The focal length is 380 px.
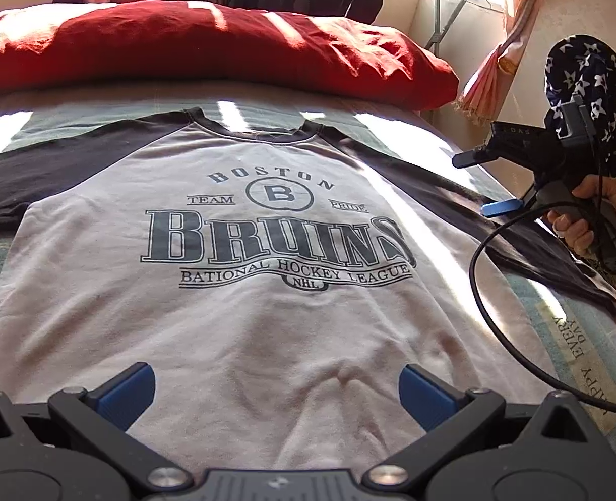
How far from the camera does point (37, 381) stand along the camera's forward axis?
15.3 centimetres

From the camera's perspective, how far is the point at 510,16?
1.433 m

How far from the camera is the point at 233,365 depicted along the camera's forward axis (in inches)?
7.37

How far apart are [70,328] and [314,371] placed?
0.476 feet

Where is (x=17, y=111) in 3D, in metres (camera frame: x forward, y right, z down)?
(0.430, -0.447, -0.231)

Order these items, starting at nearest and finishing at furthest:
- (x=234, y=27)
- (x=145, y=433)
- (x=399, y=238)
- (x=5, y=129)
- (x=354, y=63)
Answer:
(x=145, y=433) < (x=399, y=238) < (x=5, y=129) < (x=234, y=27) < (x=354, y=63)

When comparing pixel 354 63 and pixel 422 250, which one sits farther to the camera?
pixel 354 63

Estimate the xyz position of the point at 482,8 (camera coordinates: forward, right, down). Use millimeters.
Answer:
(1709, 1051, -1435)

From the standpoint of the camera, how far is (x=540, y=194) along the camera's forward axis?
1.121ft

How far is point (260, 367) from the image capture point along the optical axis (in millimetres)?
195

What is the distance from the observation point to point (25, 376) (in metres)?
0.152

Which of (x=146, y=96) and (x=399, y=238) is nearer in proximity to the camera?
(x=399, y=238)

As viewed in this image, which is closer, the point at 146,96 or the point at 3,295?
the point at 3,295

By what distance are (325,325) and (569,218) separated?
283mm

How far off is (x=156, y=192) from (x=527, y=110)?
1794mm

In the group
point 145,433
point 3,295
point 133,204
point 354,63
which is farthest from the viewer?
point 354,63

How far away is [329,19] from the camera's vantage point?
867mm

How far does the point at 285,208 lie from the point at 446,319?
16.1 centimetres

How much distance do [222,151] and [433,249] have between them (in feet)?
0.799

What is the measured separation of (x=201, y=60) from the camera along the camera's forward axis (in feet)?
2.007

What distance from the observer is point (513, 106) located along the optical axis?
1569mm

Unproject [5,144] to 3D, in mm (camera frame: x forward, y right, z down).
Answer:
(346, -373, -143)

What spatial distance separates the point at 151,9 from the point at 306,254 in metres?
0.704
